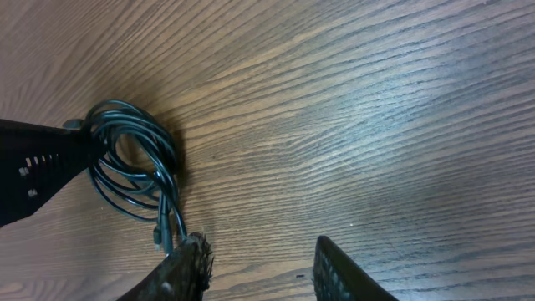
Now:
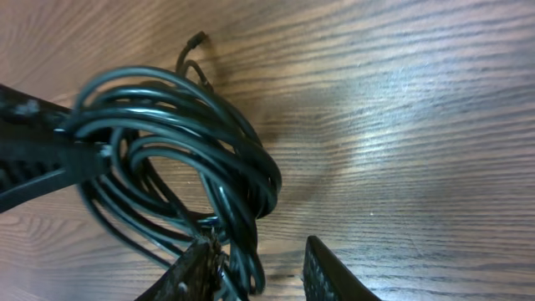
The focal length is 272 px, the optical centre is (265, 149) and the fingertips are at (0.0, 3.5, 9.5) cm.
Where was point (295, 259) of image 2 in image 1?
[290, 279]
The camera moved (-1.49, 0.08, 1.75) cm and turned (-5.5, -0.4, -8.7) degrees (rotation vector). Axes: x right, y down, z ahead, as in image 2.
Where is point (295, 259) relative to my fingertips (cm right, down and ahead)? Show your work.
Same point in image 1: (290, 279)
Lens distortion: small
Without the rotation = (290, 279) rotated by (5.5, 0.4, 8.7) degrees = (274, 251)
Disparity in x = 274 − 295 = -21 px
Pixels from centre = 274 − 265 = 9 px
Depth = (focal length × move right − pixels from centre × move ahead) ÷ disparity = (272 × (-1.49) − 9 × 1.75) ÷ (-21) = (-405.28 − 15.75) ÷ (-21) = -421.03 ÷ (-21) = 20.0 cm
Right of the camera = (x − centre x) × depth ÷ focal length = (295 − 265) × 20.0 ÷ 272 = 2.2 cm
Down from the camera = (y − centre y) × depth ÷ focal length = (259 − 149) × 20.0 ÷ 272 = 8.1 cm
From the fingertips = (right, down, depth) − fingertips = (2.2, 8.1, 20.0) − (0.0, 3.5, 9.5) = (2.2, 4.6, 10.5) cm
Between the fingers? no
